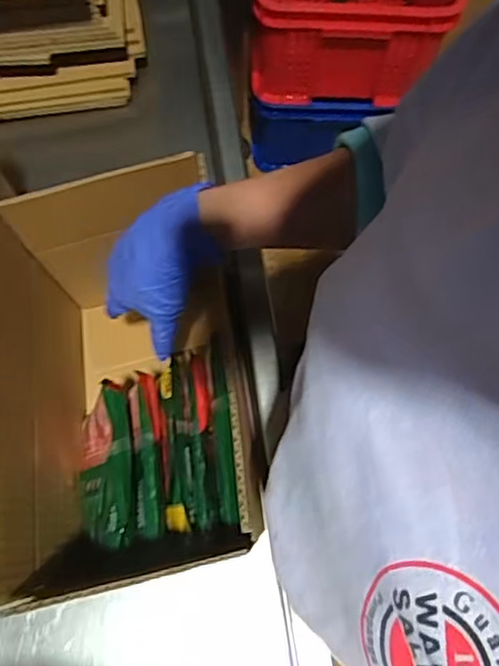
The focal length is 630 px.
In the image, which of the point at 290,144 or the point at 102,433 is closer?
the point at 102,433

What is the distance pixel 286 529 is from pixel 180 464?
18.9 cm

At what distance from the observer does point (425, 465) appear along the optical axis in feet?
0.801

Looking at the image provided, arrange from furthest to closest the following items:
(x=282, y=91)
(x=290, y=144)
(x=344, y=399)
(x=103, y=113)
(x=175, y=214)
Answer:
(x=290, y=144), (x=282, y=91), (x=103, y=113), (x=175, y=214), (x=344, y=399)

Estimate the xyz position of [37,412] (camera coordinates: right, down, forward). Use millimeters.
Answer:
(-169, 62, 508)

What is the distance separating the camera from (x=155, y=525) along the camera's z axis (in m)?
0.476

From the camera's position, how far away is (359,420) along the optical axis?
273 mm

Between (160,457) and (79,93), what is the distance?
1.544 ft

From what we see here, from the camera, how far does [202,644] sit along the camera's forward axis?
0.599m

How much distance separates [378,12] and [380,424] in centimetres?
89.7

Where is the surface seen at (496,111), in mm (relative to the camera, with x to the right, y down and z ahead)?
(103, -93, 253)

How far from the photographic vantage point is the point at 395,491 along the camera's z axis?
252mm

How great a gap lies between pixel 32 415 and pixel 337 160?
1.002 ft

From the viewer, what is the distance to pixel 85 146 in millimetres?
808

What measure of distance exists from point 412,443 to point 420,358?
3.4 cm

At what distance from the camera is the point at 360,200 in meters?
0.412

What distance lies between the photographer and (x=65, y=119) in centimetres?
76.3

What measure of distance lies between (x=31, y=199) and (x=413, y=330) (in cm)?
31.9

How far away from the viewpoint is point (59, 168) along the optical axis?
0.826 m

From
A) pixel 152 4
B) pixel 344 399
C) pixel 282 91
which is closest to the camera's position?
pixel 344 399

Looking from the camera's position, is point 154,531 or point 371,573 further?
point 154,531

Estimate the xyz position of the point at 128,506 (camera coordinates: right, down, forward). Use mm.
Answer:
(-91, 130, 485)

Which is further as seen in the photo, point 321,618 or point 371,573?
point 321,618
